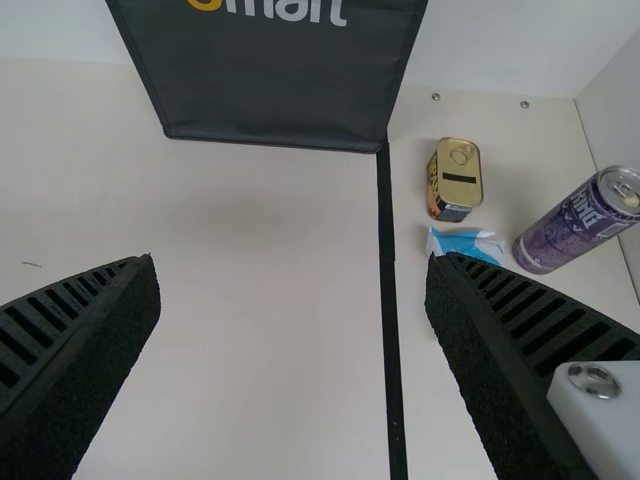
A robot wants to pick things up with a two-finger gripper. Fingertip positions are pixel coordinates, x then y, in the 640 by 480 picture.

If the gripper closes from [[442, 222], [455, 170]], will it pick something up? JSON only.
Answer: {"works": false, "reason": "finger_hits_object"}

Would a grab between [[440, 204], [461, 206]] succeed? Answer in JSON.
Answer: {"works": false, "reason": "too_narrow"}

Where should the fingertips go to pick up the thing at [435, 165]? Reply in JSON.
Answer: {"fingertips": [[420, 178], [478, 213]]}

